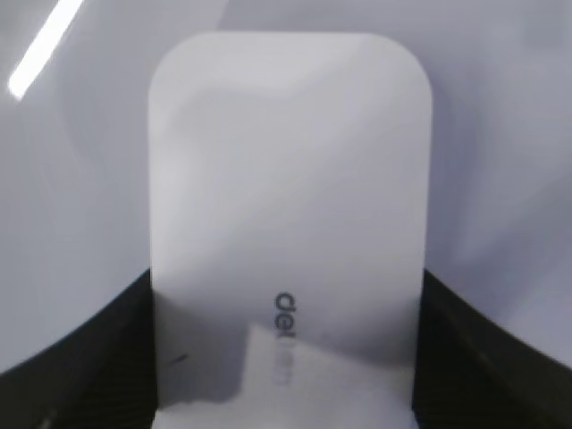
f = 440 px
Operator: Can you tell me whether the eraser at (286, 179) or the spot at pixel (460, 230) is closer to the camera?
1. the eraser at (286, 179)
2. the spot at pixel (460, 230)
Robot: 1. the eraser at (286, 179)
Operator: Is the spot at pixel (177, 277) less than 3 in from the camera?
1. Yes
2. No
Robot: 2. No
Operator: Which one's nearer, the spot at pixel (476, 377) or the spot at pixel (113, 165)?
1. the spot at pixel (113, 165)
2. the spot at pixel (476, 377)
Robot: 2. the spot at pixel (476, 377)
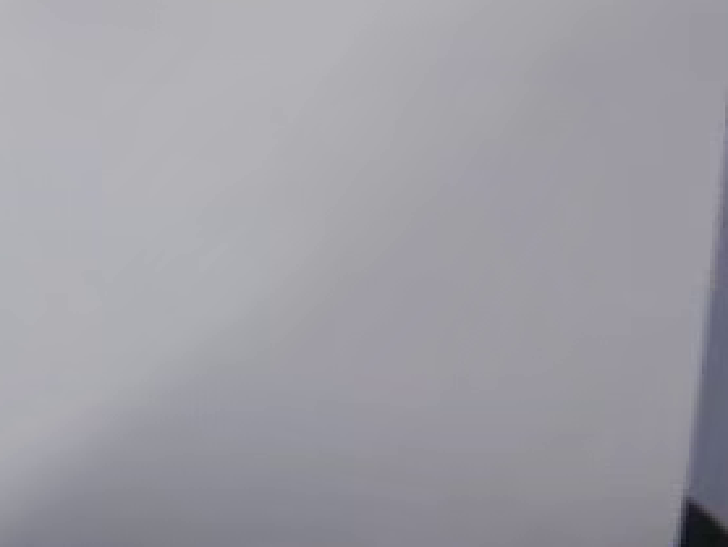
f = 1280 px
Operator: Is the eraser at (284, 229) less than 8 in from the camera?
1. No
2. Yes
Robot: 2. Yes
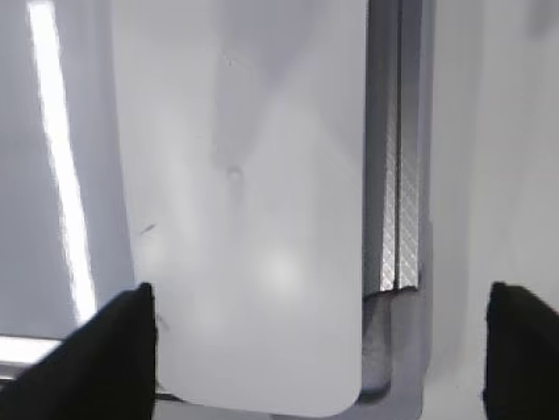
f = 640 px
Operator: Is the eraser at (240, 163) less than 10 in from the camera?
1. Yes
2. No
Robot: 1. Yes
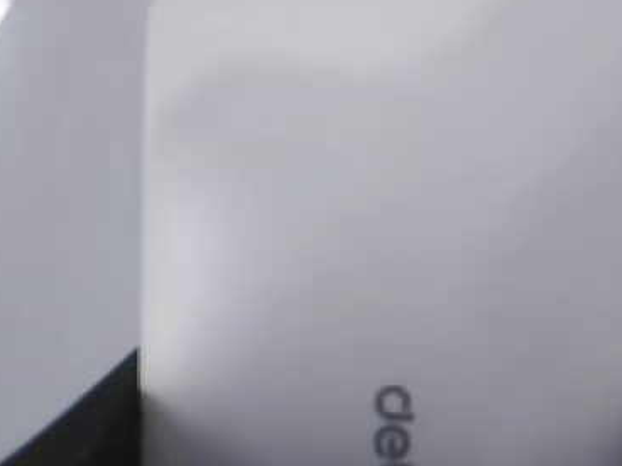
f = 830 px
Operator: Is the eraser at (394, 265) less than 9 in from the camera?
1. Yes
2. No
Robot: 1. Yes
